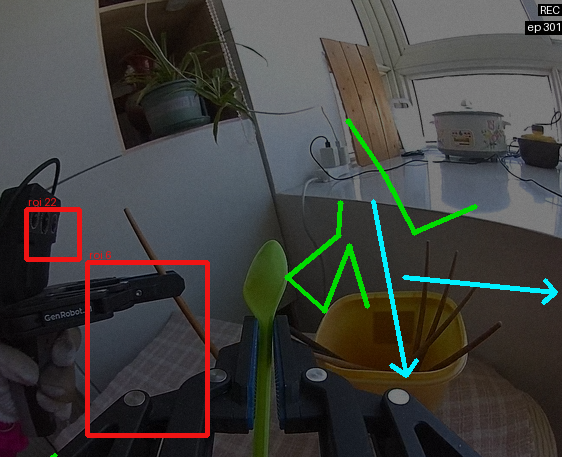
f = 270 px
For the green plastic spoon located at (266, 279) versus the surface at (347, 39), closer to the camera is the green plastic spoon located at (266, 279).
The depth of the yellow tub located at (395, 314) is 263 millimeters.
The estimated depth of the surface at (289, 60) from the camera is 615 millimeters.
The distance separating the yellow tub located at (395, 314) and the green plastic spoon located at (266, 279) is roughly 208 millimeters.
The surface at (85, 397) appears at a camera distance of 409 millimeters.
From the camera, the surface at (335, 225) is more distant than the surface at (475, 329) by 211 millimeters.
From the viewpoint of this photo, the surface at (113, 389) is 343 millimeters away.
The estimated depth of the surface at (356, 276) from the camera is 506 millimeters.
